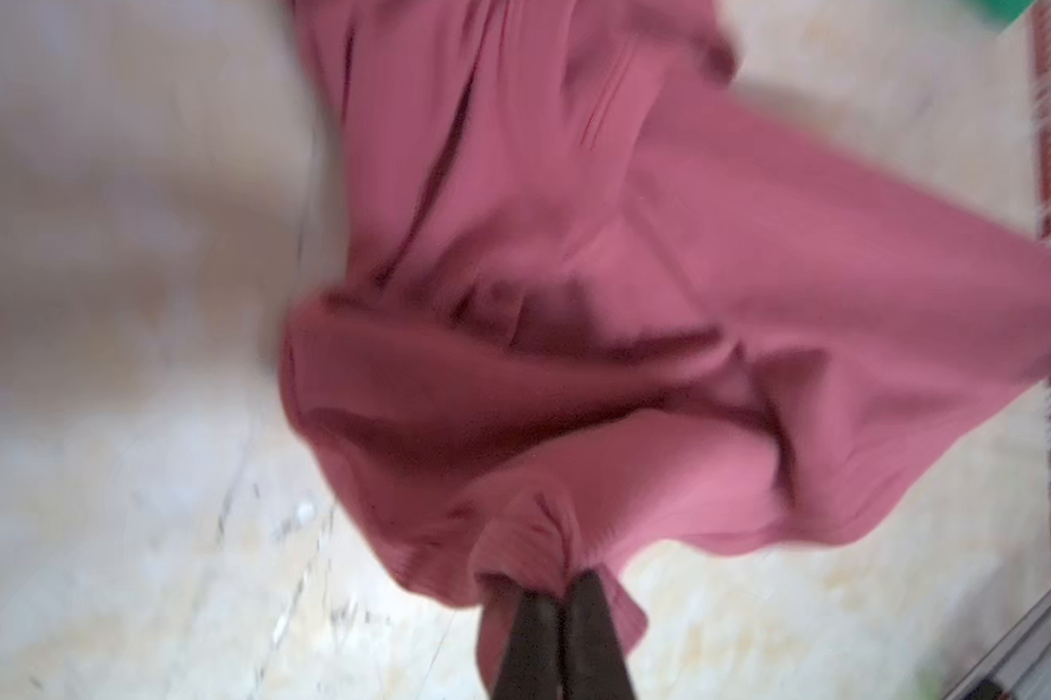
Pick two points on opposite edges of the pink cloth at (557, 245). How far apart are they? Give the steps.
Actual span ≈ 24.4 cm
Endpoints: (344, 505), (725, 43)
Span in the image = √((725 - 344)² + (505 - 43)²) = 599 px
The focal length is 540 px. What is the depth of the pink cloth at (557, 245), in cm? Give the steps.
Depth = focal length · actual span / span in the image = 540 · 24.4 / 599 = 22.0 cm
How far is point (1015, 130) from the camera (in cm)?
47.6
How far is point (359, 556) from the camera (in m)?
0.181
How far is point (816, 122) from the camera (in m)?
0.316
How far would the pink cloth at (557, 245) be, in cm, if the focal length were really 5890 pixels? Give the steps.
Depth = focal length · actual span / span in the image = 5890 · 24.4 / 599 = 239.9 cm
